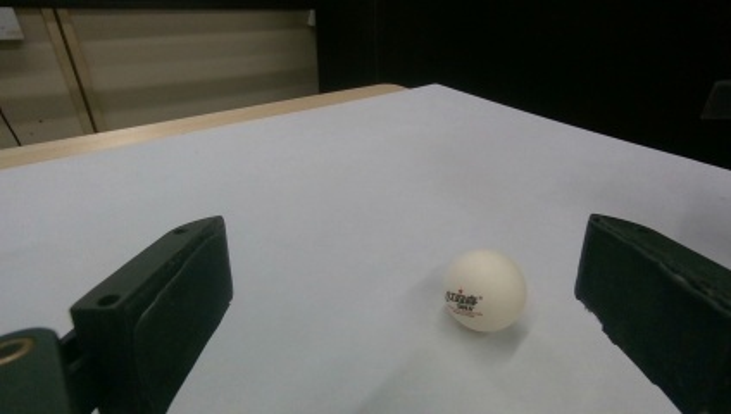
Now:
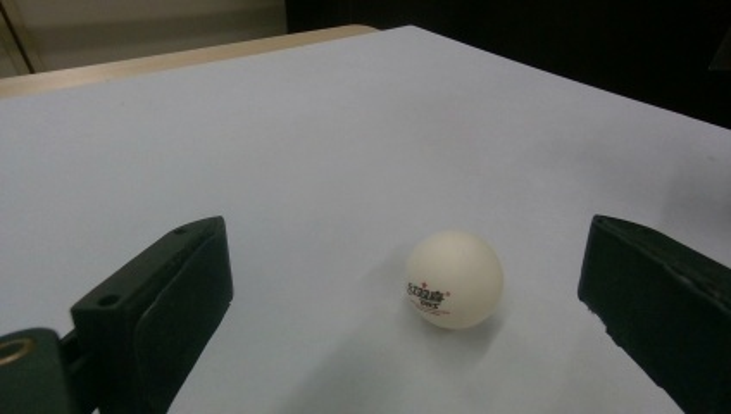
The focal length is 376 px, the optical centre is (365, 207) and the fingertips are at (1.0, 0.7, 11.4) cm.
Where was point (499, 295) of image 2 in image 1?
[523, 303]
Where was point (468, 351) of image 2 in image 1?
[499, 352]
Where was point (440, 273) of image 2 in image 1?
[474, 280]
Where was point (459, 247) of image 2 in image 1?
[489, 260]
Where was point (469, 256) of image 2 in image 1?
[498, 267]
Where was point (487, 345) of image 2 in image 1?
[515, 348]
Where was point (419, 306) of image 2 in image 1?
[456, 310]
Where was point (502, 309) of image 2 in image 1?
[528, 317]
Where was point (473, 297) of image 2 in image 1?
[501, 302]
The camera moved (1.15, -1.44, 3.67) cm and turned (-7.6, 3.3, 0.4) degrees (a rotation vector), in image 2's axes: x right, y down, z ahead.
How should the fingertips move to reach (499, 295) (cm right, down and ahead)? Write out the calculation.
Same point in image 1: (523, 303)
Lens distortion: small
Corrected for the turn = (523, 303) rotated by (7.6, -3.3, -0.4) degrees = (495, 249)
Shift in y = 249 - 295 = -46 px
Pixels from centre = 249 - 207 = 42 px
Depth = (focal length · move down - pixels from centre · move ahead) / shift = (376 · (-1.44) - 42 · 3.67) / (-46) = (-541.44 - 154.14) / (-46) = -695.58 / (-46) = 15.1 cm
Right of the camera = (x - centre x) · depth / focal length = (499 - 365) · 15.1 / 376 = 5.4 cm
Down from the camera = (y - centre y) · depth / focal length = (295 - 207) · 15.1 / 376 = 3.5 cm
From the fingertips = (right, down, depth) - fingertips = (5.4, 3.5, 15.1) - (1.0, 0.7, 11.4) = (4.4, 2.8, 3.7) cm
Between the fingers? no
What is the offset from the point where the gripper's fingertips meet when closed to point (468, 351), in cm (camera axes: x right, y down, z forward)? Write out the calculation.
Same point in image 1: (499, 352)
Lens distortion: small
Corrected for the turn = (499, 352) rotated by (7.6, -3.3, -0.4) degrees = (471, 294)
Shift in y = 294 - 351 = -57 px
Pixels from centre = 294 - 207 = 87 px
Depth = (focal length · move down - pixels from centre · move ahead) / shift = (376 · (-1.44) - 87 · 3.67) / (-57) = (-541.44 - 319.29) / (-57) = -860.73 / (-57) = 15.1 cm
Right of the camera = (x - centre x) · depth / focal length = (468 - 365) · 15.1 / 376 = 4.1 cm
Down from the camera = (y - centre y) · depth / focal length = (351 - 207) · 15.1 / 376 = 5.8 cm
From the fingertips = (right, down, depth) - fingertips = (4.1, 5.8, 15.1) - (1.0, 0.7, 11.4) = (3.1, 5.1, 3.7) cm
Between the fingers? no
